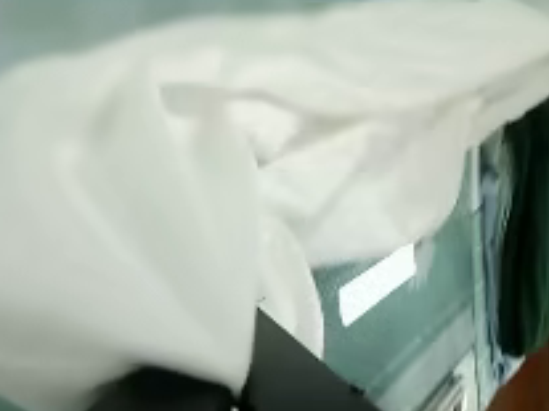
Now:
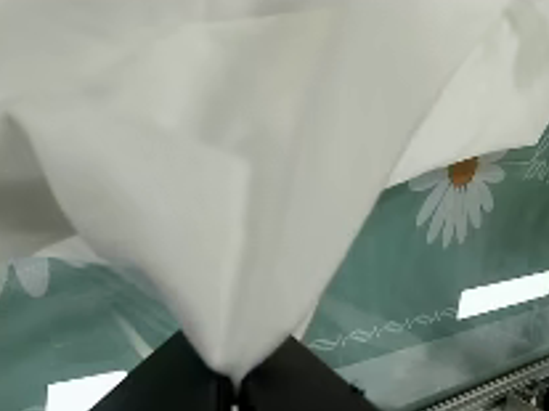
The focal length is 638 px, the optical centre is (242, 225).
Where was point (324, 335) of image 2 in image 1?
out of view
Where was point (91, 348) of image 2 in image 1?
out of view
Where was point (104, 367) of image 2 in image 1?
out of view
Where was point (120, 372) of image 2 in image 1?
out of view
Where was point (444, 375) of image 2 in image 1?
out of view
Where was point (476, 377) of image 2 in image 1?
out of view
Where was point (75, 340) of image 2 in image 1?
out of view
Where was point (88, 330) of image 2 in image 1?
out of view
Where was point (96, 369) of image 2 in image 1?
out of view
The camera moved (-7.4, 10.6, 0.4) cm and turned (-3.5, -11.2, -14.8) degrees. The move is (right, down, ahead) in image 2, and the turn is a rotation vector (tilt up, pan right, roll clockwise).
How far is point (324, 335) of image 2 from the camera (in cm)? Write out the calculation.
Same point in image 1: out of view, so can't triangulate
Depth ≈ 37.6 cm
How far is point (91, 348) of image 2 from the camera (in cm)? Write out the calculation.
Same point in image 1: out of view, so can't triangulate
Depth ≈ 27.3 cm
